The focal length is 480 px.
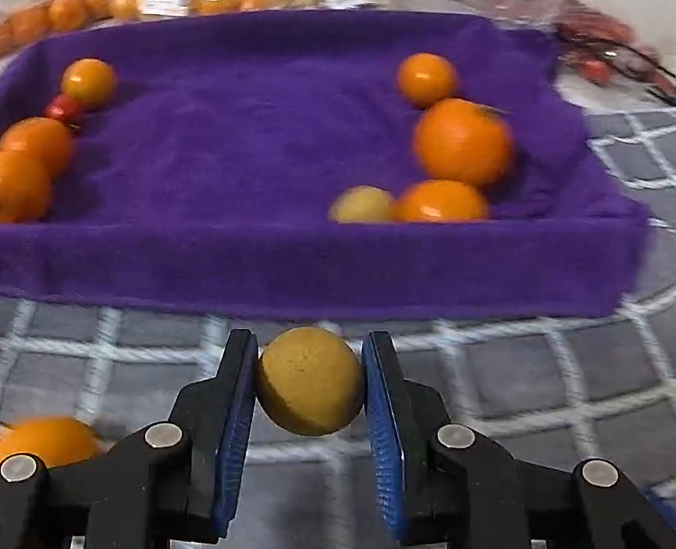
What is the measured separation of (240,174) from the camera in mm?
224

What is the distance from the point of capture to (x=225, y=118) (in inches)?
10.06

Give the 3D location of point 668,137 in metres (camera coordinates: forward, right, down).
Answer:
(0.245, 0.213, -0.080)

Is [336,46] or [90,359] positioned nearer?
[90,359]

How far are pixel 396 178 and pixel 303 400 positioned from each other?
0.140 metres

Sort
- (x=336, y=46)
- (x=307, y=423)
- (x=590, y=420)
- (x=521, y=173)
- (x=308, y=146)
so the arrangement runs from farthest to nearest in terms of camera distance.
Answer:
(x=336, y=46) → (x=308, y=146) → (x=521, y=173) → (x=590, y=420) → (x=307, y=423)

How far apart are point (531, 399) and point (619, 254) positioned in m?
0.064

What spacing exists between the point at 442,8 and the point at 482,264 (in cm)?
26.3

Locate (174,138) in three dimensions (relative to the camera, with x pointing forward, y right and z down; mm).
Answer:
(243, -89, -73)

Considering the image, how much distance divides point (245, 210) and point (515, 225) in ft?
0.374

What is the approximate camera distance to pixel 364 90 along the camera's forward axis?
0.884ft

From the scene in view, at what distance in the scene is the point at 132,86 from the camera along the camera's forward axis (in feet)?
0.924

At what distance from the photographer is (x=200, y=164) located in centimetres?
22.9

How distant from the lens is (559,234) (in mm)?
156

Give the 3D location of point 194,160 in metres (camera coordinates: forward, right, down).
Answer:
(0.231, -0.072, -0.057)

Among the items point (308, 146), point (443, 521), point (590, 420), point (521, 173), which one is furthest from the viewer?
point (308, 146)

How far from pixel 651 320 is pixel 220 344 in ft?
0.568

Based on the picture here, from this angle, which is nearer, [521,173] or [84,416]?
[84,416]

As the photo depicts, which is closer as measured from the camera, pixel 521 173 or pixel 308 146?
pixel 521 173

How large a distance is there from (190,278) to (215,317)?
0.86 inches

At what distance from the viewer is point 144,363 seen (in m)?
0.163

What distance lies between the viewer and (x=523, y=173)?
0.712 ft

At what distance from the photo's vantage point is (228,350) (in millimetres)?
111
